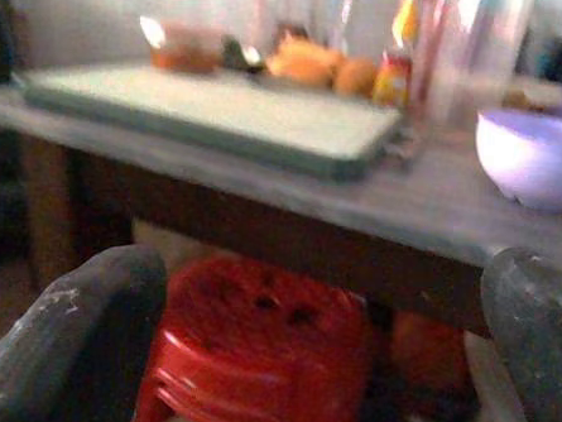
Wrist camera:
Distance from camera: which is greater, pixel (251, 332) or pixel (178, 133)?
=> pixel (251, 332)
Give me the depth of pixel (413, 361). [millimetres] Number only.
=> 900
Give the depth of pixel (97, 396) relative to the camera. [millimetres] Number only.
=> 68
